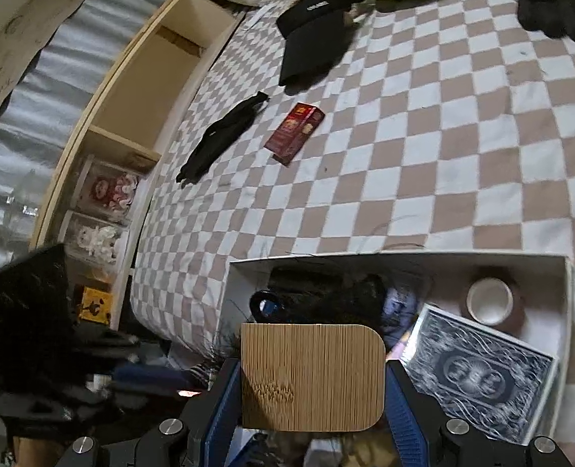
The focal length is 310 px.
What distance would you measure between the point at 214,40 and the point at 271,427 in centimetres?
141.9

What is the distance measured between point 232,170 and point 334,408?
48.6 centimetres

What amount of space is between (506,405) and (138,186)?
982mm

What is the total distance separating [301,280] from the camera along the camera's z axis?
0.944 ft

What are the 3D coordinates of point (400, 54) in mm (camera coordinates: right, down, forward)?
(142, -249, 353)

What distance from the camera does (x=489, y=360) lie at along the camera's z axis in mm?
128

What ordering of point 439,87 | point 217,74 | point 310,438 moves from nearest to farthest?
point 310,438 < point 439,87 < point 217,74

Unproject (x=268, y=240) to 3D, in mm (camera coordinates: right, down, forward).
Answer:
(-24, 8, 387)

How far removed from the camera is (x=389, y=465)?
0.156m

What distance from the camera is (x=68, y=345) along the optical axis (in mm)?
178

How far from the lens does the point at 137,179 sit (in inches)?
34.57

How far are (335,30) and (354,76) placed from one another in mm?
123

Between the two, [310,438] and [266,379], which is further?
[310,438]

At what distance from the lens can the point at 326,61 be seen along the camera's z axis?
1.496 ft

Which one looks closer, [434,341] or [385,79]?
[434,341]

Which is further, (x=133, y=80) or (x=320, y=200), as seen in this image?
(x=133, y=80)

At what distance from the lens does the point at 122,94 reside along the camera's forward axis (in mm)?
959

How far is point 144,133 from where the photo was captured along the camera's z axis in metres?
1.013

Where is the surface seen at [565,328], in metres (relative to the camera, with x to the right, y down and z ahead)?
(0.145, 0.043, 0.109)

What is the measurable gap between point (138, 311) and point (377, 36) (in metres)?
0.729

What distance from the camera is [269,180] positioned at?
0.445 meters

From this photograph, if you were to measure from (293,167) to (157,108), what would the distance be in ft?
2.976

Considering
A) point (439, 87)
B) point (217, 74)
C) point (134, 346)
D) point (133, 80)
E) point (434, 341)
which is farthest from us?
point (133, 80)
